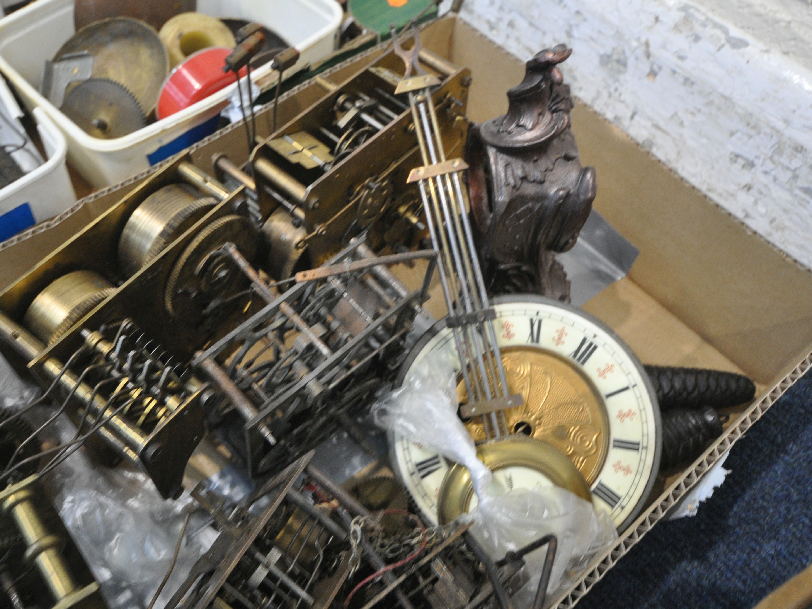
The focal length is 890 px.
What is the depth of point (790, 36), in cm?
65.0
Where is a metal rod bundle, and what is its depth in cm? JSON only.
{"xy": [456, 253], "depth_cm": 60.0}
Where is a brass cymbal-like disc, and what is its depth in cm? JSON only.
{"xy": [511, 473], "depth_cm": 55.8}
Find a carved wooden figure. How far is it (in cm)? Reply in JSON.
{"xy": [530, 183], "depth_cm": 61.3}
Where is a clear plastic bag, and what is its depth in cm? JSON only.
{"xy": [491, 511], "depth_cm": 54.7}
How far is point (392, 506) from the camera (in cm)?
59.1
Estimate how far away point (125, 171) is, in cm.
71.1
